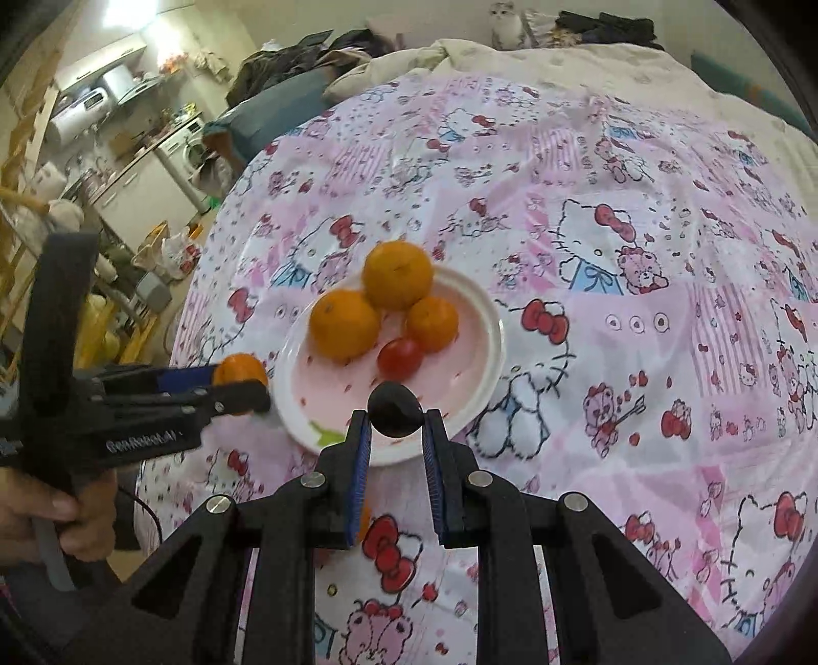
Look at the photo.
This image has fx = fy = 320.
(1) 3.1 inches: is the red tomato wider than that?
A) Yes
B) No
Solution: B) No
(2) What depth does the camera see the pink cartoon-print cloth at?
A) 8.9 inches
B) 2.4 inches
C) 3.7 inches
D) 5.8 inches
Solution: A) 8.9 inches
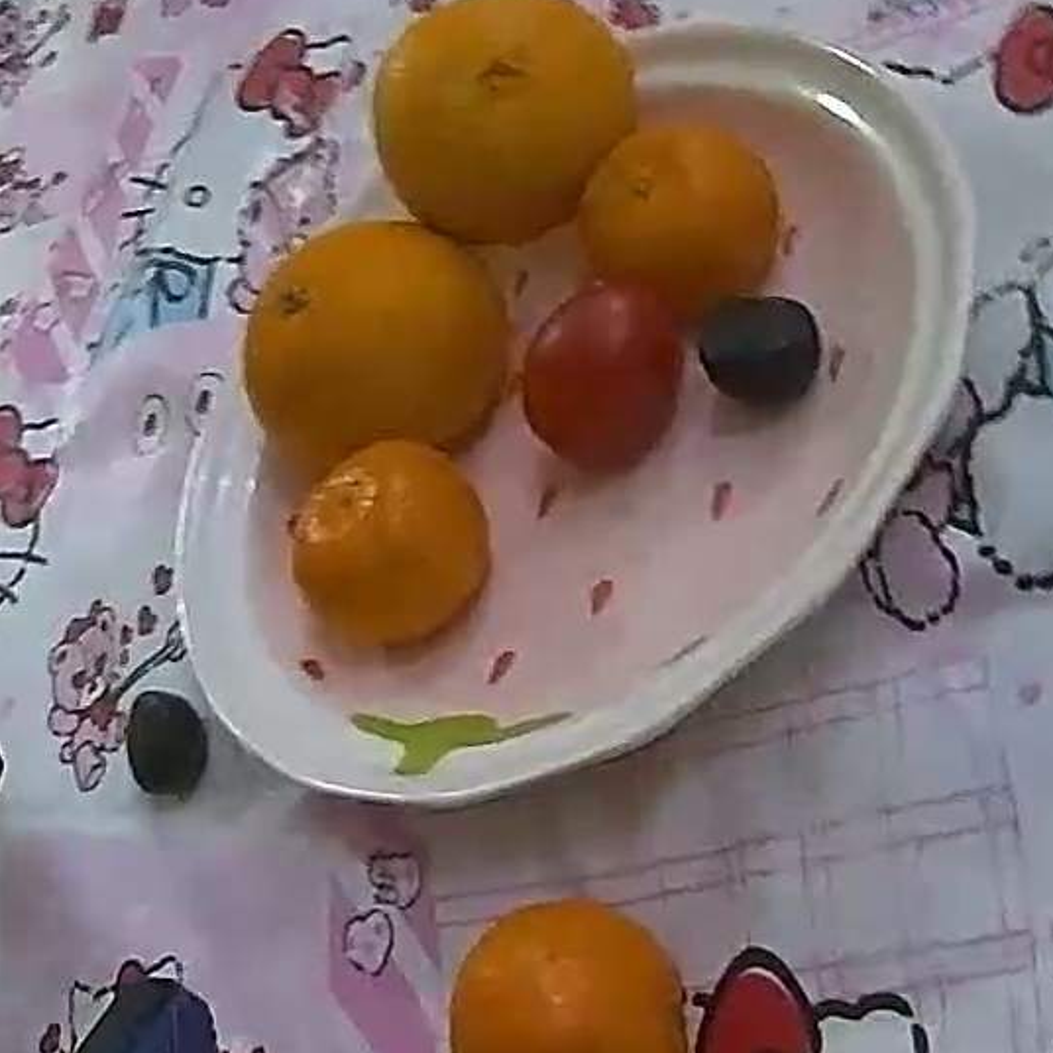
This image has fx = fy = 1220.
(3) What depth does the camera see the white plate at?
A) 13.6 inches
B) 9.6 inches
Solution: B) 9.6 inches
